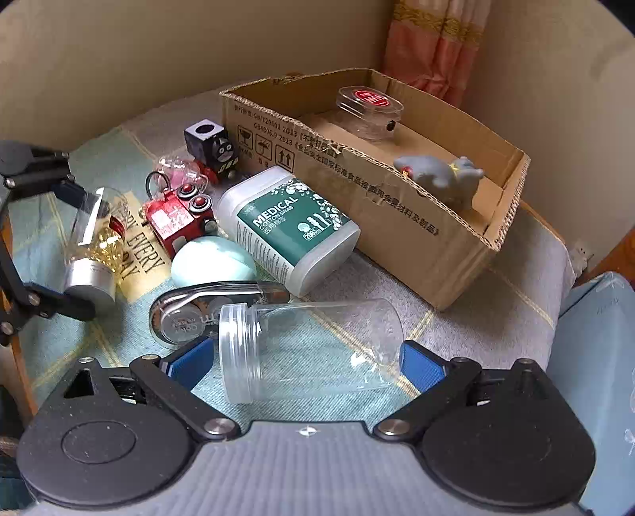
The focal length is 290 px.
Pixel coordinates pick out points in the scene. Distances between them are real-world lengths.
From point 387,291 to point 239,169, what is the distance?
178 millimetres

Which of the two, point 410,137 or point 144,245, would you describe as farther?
point 410,137

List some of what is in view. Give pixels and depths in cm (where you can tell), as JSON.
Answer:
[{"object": "grey figurine", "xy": [441, 176], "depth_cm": 21.3}, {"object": "cotton swab tub", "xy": [289, 230], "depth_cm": 18.1}, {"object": "clear lidded jar", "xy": [368, 113]}, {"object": "empty clear jar", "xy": [305, 349]}]

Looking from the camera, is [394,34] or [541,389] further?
[394,34]

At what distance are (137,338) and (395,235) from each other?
18.5 cm

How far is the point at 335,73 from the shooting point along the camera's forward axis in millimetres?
302

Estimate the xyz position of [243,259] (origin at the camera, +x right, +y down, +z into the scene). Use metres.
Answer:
(-0.042, -0.008, 0.191)

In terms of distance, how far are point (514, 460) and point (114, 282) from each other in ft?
0.70

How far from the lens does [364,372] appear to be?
4.96 inches

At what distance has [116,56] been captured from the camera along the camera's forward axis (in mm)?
279

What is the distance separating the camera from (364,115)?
0.30 m

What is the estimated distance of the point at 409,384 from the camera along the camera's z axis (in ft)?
0.57

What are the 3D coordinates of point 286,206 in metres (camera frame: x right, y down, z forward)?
(-0.014, -0.044, 0.193)

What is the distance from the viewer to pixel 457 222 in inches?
5.94

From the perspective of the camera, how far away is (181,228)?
191 millimetres

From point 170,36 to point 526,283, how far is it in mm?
587

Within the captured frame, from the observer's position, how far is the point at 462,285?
173 mm
